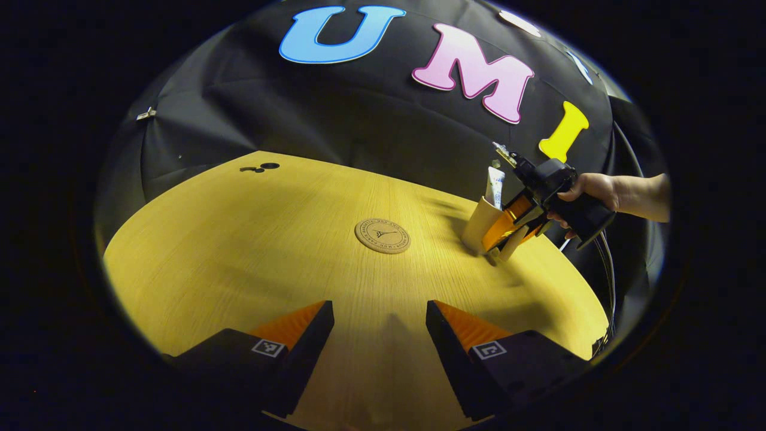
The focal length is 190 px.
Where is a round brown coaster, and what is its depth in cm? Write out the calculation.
Position in the image: (381, 234)
Edge pixels: (356, 227), (408, 244)
Span in the image = √((408 - 356)² + (244 - 227)²) = 55 px
Real span ≈ 8.9 cm
Distance from the camera = focal length × real span / span in the image = 190 × 8.9 / 55 = 30.7 cm
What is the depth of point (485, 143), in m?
0.48
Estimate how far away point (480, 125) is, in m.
0.44
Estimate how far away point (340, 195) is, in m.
0.39
